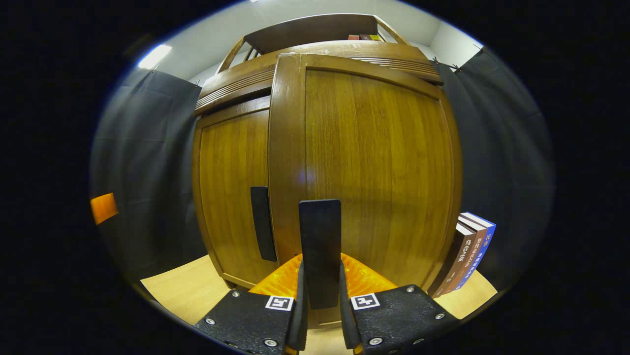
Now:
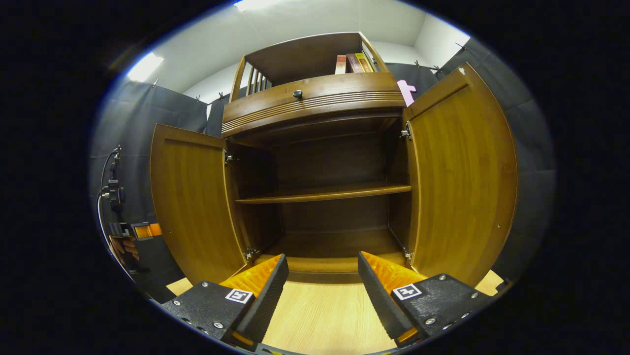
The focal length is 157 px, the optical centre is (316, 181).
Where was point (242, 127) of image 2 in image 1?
[216, 101]
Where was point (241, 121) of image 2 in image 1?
[217, 94]
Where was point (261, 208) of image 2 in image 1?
hidden
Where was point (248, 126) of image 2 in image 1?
[223, 99]
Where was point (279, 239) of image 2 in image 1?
hidden
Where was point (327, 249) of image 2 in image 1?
hidden
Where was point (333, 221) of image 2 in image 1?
hidden
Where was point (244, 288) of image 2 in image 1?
on the gripper
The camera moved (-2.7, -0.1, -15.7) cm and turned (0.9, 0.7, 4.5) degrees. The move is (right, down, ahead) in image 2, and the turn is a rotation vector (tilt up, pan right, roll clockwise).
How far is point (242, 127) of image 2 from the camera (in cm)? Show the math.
Match in image 1: (216, 101)
Lens distortion: too large to triangulate
Estimated depth ≈ 43.4 cm
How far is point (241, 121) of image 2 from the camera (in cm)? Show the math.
Match in image 1: (217, 94)
Lens distortion: too large to triangulate
Estimated depth ≈ 43.3 cm
